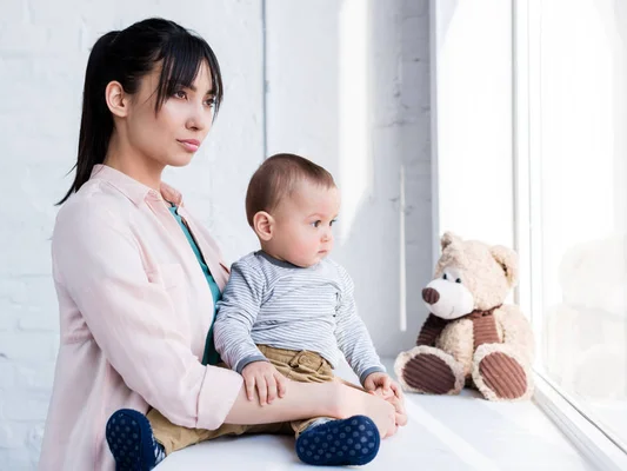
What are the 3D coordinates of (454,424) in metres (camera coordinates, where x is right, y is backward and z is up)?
(0.23, -1.16, -0.30)

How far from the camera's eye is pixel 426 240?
1891 mm

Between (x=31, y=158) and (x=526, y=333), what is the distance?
1310 mm

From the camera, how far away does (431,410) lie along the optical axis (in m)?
1.25

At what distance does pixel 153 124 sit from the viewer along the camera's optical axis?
41.7 inches

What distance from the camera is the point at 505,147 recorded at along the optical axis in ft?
5.61

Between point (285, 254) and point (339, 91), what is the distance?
909 millimetres

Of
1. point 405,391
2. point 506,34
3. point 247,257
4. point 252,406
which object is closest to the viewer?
point 252,406

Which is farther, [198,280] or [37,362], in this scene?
[37,362]

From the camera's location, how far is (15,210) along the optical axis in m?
1.89

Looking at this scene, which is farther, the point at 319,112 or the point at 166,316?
the point at 319,112

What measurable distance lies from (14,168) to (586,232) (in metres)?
1.42

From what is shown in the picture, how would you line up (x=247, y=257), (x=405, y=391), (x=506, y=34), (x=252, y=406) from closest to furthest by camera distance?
(x=252, y=406) < (x=247, y=257) < (x=405, y=391) < (x=506, y=34)

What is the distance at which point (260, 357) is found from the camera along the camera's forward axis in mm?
977

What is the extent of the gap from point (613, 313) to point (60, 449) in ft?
2.72

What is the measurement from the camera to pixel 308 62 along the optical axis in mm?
1911

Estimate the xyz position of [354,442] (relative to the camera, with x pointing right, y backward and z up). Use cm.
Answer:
(5, -85, -24)

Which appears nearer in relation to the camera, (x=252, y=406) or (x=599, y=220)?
(x=252, y=406)

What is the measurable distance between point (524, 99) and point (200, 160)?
0.83 metres

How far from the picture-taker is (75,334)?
1.01 meters

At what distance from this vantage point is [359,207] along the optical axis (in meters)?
1.90

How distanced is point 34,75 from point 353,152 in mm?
860

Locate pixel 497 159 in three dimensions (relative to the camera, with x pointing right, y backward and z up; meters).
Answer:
(0.43, -1.71, 0.18)
